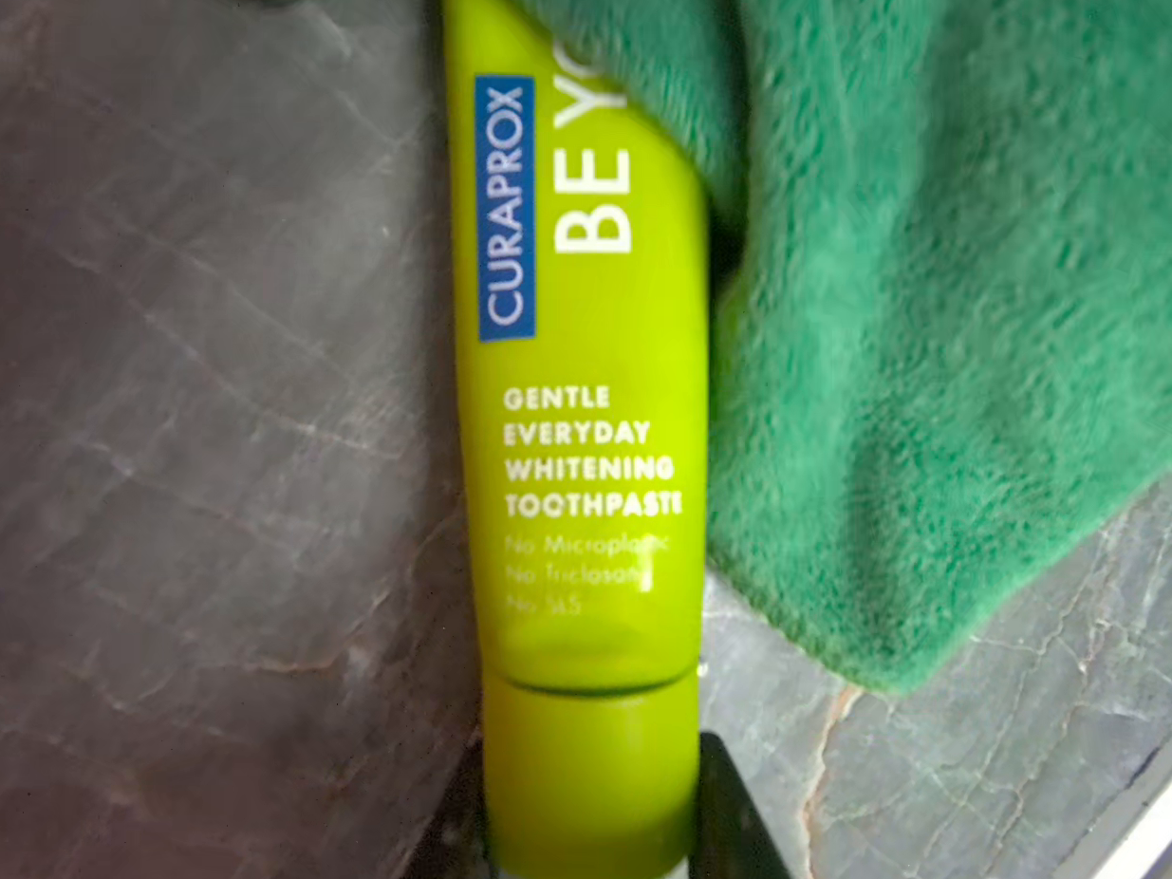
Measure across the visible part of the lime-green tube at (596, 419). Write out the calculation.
True size ~ 3.2 cm
Opposite edges: (461, 425), (705, 416)
Apparent size = sqrt((705 - 461)**2 + (425 - 416)**2) = 244 px
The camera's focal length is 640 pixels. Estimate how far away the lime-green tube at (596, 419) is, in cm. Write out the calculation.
Depth = focal length * true size / apparent size = 640 * 3.2 / 244 = 8.4 cm
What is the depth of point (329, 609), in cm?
9.5
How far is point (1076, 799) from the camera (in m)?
0.129
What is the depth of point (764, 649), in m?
0.111
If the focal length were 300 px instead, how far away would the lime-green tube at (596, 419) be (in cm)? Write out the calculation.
Depth = focal length * true size / apparent size = 300 * 3.2 / 244 = 3.9 cm
